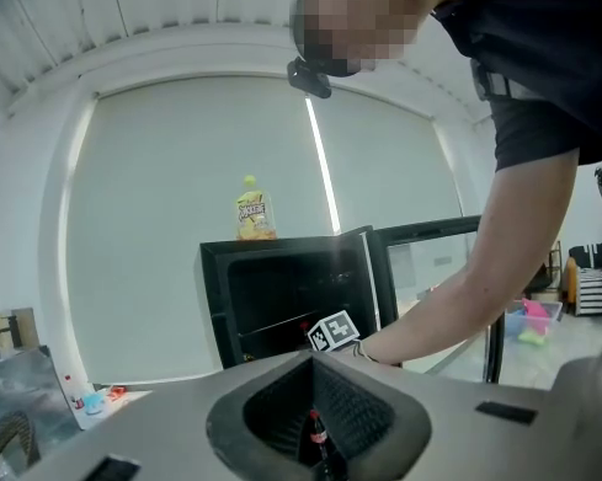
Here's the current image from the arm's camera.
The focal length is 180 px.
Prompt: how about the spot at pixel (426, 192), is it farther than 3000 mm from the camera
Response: No

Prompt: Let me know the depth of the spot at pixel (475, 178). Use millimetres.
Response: 1710

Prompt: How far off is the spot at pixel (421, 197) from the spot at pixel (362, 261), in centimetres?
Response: 162.0

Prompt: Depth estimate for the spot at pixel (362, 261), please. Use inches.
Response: 18.1

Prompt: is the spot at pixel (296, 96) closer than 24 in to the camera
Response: No

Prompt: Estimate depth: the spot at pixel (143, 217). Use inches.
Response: 37.0

